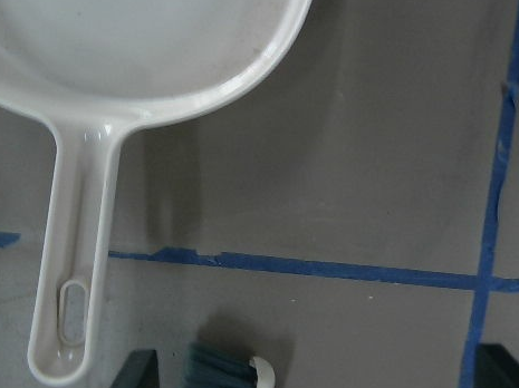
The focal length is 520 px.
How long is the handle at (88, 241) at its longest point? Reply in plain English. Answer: Lengthwise, the handle at (88, 241) comes in at around 5.1in.
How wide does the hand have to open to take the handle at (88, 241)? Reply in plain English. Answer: Edge to edge, the handle at (88, 241) spans 1.2in.
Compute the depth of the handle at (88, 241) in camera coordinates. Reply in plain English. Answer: The distance from the camera to the handle at (88, 241) comes out to 10.7in.
